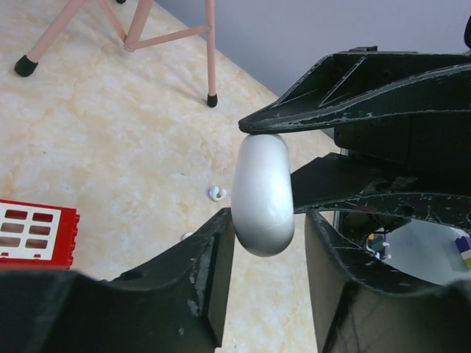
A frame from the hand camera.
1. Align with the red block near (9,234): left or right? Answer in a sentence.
The red block near (9,234) lies to the gripper's left.
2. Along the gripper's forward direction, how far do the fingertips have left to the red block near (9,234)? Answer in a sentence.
Ignoring sideways offset, the red block near (9,234) is ahead of the fingertips along the approach axis by 6.8 cm.
